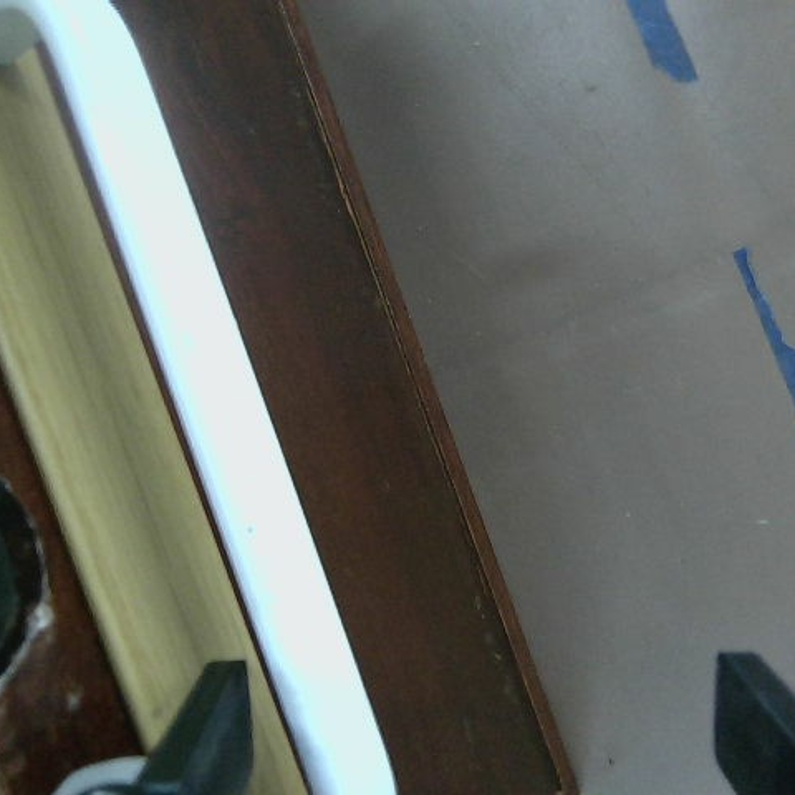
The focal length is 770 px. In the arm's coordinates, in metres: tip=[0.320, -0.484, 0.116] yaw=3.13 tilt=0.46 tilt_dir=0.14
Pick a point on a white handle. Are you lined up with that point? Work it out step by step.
White handle: pixel (178, 289)
Where the gripper would land: (605, 516)
Offset right in the picture: about -0.028 m
Offset up in the picture: about 0.082 m
Picture right, in the arm's axes = (cos(yaw), sin(yaw)) = (cos(3.13), sin(3.13)) = (-1.000, 0.012)
Picture up, in the arm's axes = (-sin(yaw), cos(yaw)) = (-0.012, -1.000)
Move = offset right * picture right + offset up * picture up = -0.028 * (-1.000, 0.012) + 0.082 * (-0.012, -1.000) = (0.027, -0.082) m
New position = tip + move = (0.320, -0.484) + (0.027, -0.082) = (0.347, -0.566) m
Length of the move = sqrt(0.027^2 + (-0.082)^2) = 0.086 m
Lined up (within 0.02 m)? 0.086 >= 0.02, so no
